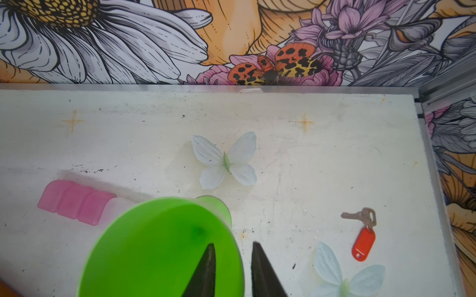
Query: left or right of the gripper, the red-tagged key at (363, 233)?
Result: right
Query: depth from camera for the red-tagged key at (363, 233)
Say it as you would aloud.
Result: twenty-five centimetres
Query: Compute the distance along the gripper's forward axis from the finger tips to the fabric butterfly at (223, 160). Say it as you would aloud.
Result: seventeen centimetres
